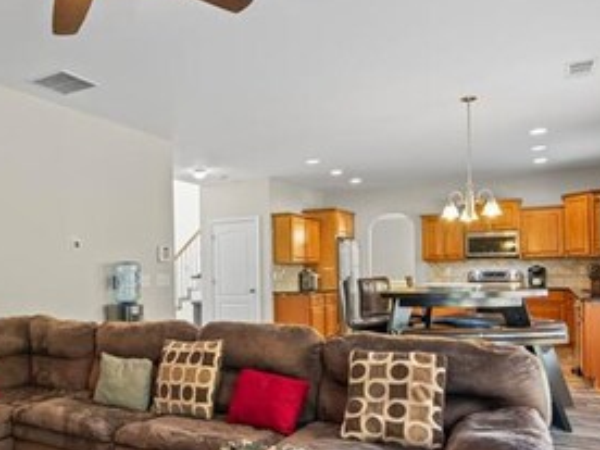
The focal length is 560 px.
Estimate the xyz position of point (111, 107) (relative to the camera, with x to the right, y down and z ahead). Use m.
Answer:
(-1.73, -1.05, 4.91)

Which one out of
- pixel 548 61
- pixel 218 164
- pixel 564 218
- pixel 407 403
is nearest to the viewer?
pixel 407 403

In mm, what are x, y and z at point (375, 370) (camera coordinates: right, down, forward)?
(336, 717, 2771)

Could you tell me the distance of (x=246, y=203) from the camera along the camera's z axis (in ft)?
28.8

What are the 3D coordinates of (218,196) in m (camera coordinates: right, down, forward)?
(-1.40, -0.44, 9.04)

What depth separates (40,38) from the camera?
3.41 meters

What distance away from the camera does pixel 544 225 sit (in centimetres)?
900

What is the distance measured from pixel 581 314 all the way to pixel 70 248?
5283 millimetres

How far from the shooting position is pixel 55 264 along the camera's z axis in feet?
15.3

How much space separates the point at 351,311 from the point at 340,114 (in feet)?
6.44

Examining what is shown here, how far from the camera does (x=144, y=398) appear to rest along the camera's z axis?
3.23m

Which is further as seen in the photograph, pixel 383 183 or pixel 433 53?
pixel 383 183

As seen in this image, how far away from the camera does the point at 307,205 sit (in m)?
10.0

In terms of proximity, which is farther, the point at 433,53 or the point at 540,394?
the point at 433,53

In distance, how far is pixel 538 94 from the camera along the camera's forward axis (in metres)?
5.22

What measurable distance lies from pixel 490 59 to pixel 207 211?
224 inches

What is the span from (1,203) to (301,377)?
9.33ft

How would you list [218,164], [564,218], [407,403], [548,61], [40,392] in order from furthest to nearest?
[564,218]
[218,164]
[548,61]
[40,392]
[407,403]

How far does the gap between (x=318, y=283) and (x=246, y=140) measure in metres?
3.61

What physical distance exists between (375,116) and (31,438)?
4079 mm

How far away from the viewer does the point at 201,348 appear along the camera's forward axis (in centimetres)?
327

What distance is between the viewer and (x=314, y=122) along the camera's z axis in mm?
5658

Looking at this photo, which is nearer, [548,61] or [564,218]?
[548,61]
